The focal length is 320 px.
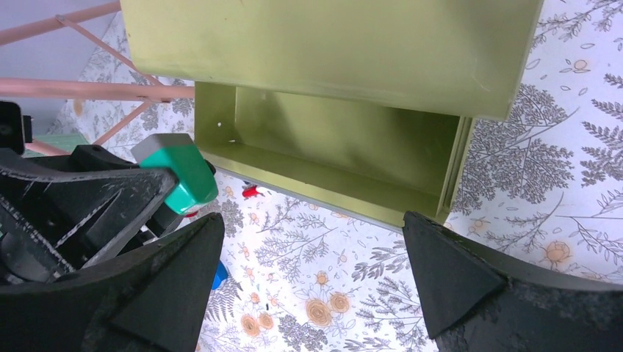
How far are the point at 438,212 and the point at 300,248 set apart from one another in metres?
0.260

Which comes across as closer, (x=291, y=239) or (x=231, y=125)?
(x=231, y=125)

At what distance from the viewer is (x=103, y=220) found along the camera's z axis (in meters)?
0.189

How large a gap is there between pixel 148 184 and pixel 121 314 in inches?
5.07

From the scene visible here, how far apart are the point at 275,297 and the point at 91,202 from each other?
34.0cm

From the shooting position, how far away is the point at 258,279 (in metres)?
0.488

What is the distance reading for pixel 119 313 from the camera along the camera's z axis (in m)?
0.072

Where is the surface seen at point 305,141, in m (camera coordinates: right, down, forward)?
(-0.009, -0.036, 0.306)

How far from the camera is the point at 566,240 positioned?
0.913ft

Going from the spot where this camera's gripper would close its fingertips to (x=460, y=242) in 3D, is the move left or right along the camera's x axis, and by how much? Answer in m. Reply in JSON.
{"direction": "right", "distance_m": 0.048}

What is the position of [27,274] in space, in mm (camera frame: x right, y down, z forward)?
(-187, 62, 204)

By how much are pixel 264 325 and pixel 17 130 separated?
40.3 centimetres

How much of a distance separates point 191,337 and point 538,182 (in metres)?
0.302

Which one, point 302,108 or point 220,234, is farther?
point 302,108

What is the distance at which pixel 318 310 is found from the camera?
43.9 centimetres

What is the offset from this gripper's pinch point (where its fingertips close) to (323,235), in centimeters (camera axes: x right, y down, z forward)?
(1.3, 5.3, 26.2)

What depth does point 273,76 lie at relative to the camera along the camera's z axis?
0.194m

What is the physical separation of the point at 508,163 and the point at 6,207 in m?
0.373

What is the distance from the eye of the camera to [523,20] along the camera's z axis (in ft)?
0.404

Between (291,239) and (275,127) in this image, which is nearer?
(275,127)

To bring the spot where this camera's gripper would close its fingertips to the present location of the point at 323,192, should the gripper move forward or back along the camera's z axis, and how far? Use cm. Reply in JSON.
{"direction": "forward", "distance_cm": 8.9}

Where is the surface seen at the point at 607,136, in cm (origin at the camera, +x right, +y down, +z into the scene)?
(23.5, -3.5, 25.2)

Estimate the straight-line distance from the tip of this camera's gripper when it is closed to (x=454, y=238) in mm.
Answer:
64

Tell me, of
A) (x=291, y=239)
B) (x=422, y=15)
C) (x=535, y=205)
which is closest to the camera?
(x=422, y=15)

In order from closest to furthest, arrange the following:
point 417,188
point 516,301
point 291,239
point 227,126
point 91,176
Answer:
point 516,301 → point 91,176 → point 417,188 → point 227,126 → point 291,239

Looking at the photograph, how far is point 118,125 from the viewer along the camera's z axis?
1.476 feet

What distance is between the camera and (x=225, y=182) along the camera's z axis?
19.20 inches
